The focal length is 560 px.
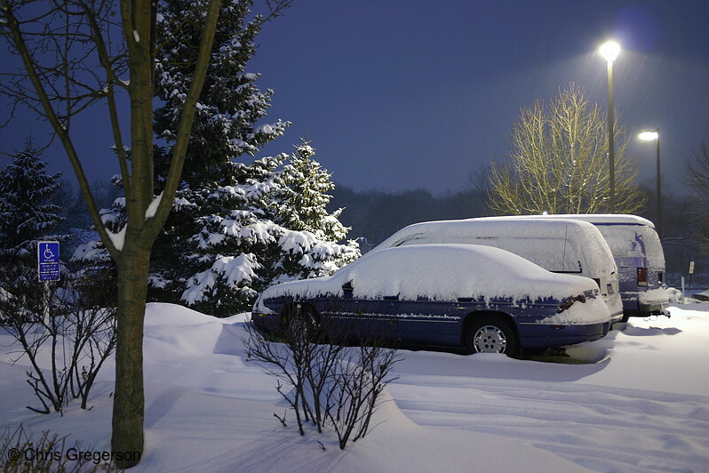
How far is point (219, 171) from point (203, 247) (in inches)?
116

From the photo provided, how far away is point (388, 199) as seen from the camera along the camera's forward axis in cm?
6425

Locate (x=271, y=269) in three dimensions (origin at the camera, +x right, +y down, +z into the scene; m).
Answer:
(-3.00, 1.20, 20.05)

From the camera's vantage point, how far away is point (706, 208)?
107 feet

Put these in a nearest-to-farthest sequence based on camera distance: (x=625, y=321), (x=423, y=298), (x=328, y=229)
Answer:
(x=423, y=298)
(x=625, y=321)
(x=328, y=229)

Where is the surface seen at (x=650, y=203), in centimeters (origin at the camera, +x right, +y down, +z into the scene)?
(2759, -310, 5172)

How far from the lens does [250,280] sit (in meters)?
15.0

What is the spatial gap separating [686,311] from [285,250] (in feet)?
35.9

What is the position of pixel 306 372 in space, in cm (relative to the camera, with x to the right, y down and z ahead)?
(-34, 99, 402)

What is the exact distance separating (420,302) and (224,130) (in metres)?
10.4

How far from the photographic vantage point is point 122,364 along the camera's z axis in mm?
3456

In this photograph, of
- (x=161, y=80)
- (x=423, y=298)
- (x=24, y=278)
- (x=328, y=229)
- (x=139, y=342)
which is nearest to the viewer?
(x=139, y=342)

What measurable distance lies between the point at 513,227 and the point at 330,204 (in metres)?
45.6

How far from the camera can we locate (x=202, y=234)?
1634cm

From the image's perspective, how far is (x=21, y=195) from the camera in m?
27.1

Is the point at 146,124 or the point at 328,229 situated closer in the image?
the point at 146,124

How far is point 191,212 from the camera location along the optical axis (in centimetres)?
1666

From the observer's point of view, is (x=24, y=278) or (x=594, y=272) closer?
(x=24, y=278)

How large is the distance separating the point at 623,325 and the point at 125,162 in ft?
31.9

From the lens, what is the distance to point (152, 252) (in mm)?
17406

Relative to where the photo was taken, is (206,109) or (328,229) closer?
(206,109)

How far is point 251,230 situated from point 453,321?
31.7 ft

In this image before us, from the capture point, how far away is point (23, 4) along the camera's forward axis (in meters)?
3.69
